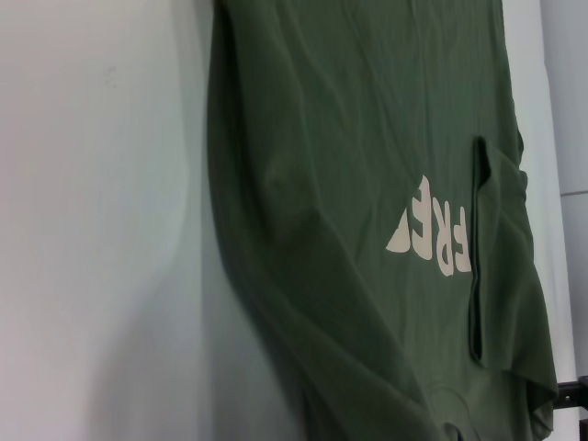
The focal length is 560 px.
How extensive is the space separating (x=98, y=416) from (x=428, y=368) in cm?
21.4

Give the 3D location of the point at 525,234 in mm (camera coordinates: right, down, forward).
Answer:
(195, 9, 464)

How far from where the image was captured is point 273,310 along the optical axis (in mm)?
187

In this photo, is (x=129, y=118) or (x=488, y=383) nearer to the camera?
(x=129, y=118)

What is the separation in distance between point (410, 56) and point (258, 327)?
0.706 feet

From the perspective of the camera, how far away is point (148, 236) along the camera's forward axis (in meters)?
0.151

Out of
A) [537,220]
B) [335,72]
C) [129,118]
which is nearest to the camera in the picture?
[129,118]

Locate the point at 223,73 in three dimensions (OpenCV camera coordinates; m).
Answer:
(-0.021, -0.049, 0.183)

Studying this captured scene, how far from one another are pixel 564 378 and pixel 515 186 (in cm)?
35.0

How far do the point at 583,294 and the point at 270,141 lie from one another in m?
0.807

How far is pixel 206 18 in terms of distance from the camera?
0.596ft

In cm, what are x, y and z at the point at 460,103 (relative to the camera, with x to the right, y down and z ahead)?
(12.9, -9.0, 41.9)

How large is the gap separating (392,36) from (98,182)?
0.736ft

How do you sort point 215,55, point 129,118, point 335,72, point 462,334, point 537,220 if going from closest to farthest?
1. point 129,118
2. point 215,55
3. point 335,72
4. point 462,334
5. point 537,220

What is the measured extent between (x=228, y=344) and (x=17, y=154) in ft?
0.274

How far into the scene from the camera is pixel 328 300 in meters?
0.191

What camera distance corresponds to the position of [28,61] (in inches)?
5.00

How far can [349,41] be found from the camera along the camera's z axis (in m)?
0.263

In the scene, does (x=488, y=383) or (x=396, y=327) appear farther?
(x=488, y=383)

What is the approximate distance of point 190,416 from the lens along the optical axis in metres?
0.157

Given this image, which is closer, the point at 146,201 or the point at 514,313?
the point at 146,201

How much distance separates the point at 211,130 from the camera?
17.8 centimetres

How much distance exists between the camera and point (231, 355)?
6.87 inches
